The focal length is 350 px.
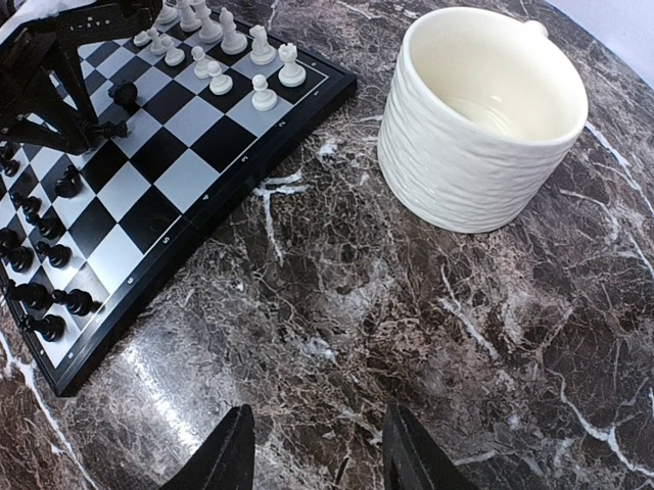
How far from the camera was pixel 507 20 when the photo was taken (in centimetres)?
13.6

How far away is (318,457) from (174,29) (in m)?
0.334

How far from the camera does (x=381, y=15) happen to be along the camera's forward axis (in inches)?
10.03

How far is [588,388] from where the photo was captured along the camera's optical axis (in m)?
0.156

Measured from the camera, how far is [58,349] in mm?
169

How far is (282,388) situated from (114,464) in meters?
0.123

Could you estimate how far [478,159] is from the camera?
0.127 metres

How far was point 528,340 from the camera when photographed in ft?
0.556

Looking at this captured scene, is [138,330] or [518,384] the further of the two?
[138,330]

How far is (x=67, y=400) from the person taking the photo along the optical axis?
6.88 inches

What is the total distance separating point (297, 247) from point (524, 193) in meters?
0.124

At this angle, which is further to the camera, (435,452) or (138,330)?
(138,330)

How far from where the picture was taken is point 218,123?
207 millimetres

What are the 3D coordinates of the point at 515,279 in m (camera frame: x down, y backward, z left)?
(0.019, -0.181, -0.115)

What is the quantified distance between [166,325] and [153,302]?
16 millimetres

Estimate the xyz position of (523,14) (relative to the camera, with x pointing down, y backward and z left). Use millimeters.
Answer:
(-229, -253, -204)

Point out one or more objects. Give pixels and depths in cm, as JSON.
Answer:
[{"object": "board", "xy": [195, 179], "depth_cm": 19.6}]
